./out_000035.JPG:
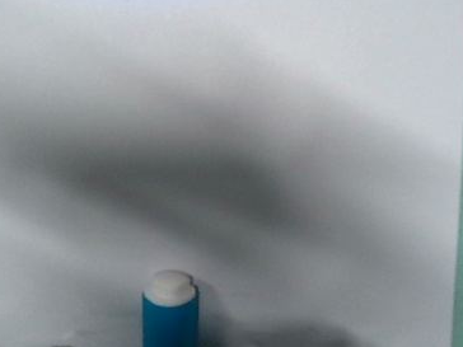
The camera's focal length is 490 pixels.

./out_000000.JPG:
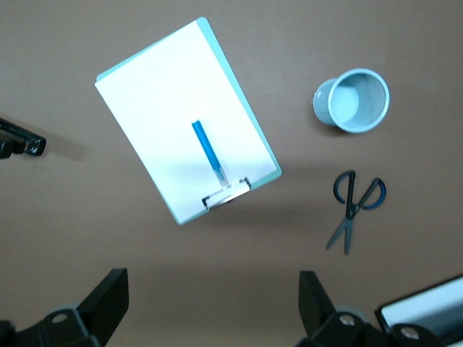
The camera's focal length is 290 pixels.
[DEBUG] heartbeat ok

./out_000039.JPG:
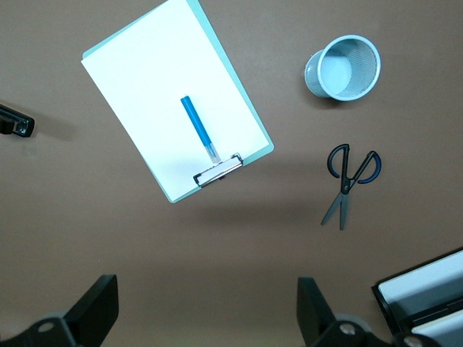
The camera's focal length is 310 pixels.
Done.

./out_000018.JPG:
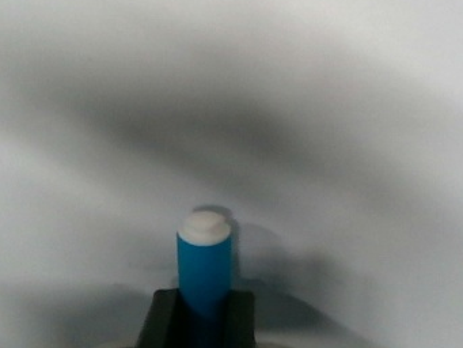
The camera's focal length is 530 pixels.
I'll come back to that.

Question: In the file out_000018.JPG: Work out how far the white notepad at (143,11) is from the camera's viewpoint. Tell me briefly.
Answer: The depth of the white notepad at (143,11) is 15.4 cm.

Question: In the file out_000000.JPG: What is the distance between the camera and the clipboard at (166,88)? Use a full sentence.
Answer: The distance between the lens and the clipboard at (166,88) is 51.7 cm.

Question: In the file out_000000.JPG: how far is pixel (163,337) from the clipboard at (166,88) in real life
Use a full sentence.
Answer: In the real scene, the clipboard at (166,88) and pixel (163,337) are separated by 50.5 cm, point to point.

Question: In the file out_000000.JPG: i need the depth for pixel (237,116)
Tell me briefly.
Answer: The depth of pixel (237,116) is 52.2 cm.

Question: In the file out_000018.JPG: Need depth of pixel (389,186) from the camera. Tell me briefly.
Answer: The z-distance from the camera to pixel (389,186) is 16.7 cm.

